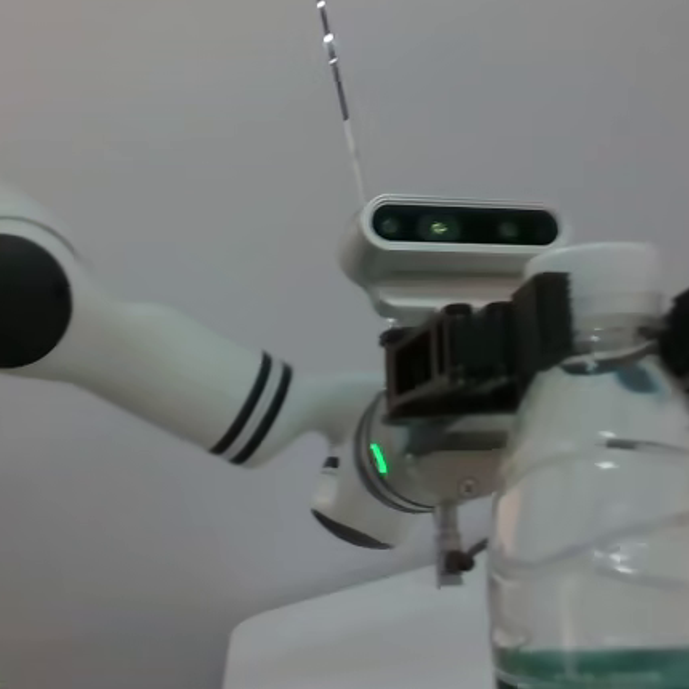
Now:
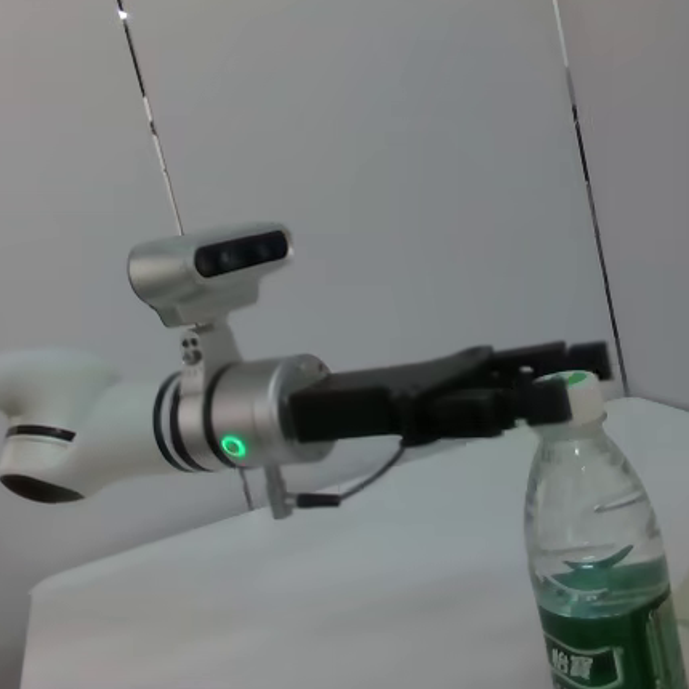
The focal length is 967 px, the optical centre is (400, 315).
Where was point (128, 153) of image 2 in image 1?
[330, 176]
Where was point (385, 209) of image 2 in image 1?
[591, 230]
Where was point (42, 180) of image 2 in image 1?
[248, 205]
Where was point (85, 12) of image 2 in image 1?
[292, 37]
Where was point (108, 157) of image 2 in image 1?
[310, 182]
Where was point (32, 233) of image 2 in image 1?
[238, 257]
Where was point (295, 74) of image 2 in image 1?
[499, 91]
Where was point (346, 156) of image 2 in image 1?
[551, 175]
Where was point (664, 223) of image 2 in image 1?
out of view
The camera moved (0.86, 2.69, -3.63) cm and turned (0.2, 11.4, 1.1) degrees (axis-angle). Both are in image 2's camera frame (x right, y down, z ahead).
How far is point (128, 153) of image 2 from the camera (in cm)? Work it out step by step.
In image 1: (330, 176)
Lens distortion: small
Corrected for the turn = (330, 176) rotated by (-0.2, -11.4, -1.1) degrees = (128, 178)
Shift in y = 178 − 153 = 25 px
Pixels from centre = 178 − 315 = -137 px
Depth = (focal length × move down − pixels from centre × move ahead) ÷ shift = (967 × 2.69 − (-137) × (-3.63)) ÷ 25 = (2601.23 − 497.31) ÷ 25 = 2103.92 ÷ 25 = 84.2 cm
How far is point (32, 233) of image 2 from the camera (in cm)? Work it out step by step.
In image 1: (238, 257)
Lens distortion: small
Corrected for the turn = (238, 257) rotated by (-0.2, -11.4, -1.1) degrees = (29, 262)
Shift in y = 262 − 233 = 29 px
Pixels from centre = 262 − 315 = -53 px
Depth = (focal length × move down − pixels from centre × move ahead) ÷ shift = (967 × 2.69 − (-53) × (-3.63)) ÷ 29 = (2601.23 − 192.39) ÷ 29 = 2408.84 ÷ 29 = 83.1 cm
